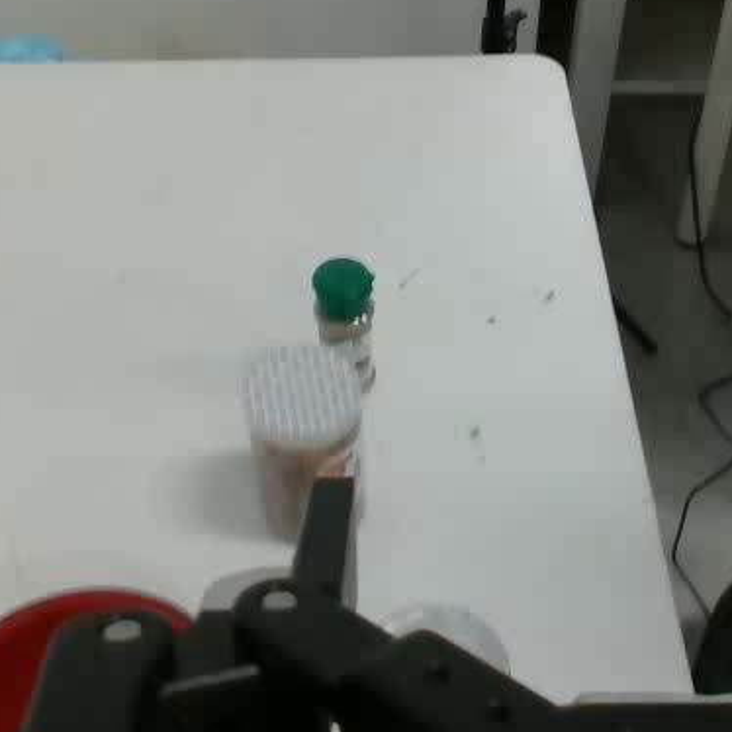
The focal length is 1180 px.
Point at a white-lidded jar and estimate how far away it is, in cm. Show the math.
Location: (302, 388)
Edge pixels: (251, 442), (359, 442)
Apparent span = 359 - 251 = 108 px
Physical span ~ 5.9 cm
Distance from the camera = focal length * physical span / apparent span = 1180 * 5.9 / 108 = 64.5 cm
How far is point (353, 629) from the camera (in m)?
0.134
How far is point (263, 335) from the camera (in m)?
0.820
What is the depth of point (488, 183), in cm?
91.8
